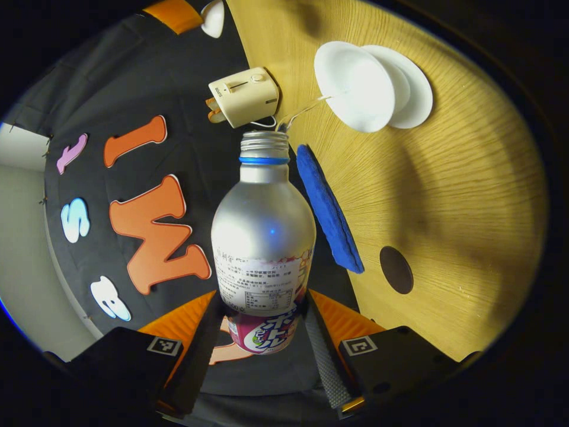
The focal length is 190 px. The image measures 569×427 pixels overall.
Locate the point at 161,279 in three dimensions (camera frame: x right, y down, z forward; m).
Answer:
(-0.329, 0.207, 0.407)

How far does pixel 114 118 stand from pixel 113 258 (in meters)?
0.56

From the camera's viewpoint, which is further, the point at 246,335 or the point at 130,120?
the point at 130,120

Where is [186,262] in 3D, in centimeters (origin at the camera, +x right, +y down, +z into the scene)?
(-24.7, 14.3, 42.1)

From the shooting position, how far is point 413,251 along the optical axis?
0.545ft

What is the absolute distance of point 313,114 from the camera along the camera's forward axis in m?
0.28

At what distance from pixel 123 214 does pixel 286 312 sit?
0.56 metres

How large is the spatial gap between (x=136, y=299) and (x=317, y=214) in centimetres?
61.7

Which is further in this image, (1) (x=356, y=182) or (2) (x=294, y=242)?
(1) (x=356, y=182)

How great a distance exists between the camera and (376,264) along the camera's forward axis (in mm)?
267

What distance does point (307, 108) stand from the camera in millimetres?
287

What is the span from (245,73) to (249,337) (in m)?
0.50

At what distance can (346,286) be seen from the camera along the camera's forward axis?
1.582ft

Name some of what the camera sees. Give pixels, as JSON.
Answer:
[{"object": "silver water bottle", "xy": [262, 234]}]

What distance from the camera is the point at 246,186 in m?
0.09

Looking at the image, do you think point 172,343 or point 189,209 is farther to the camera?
point 189,209

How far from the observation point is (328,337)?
0.248 ft

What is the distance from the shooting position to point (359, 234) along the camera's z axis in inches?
11.89
